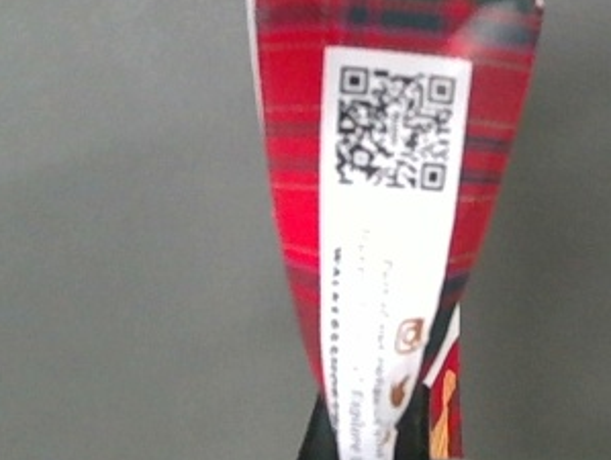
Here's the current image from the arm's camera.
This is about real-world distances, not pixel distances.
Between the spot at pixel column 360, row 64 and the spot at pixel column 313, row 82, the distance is 0.007 metres.
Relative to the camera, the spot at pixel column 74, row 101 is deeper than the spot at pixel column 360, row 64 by 0.247 metres.
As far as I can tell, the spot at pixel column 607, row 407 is 0.394 metres from the camera.
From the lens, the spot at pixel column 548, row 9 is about 0.333 metres away.
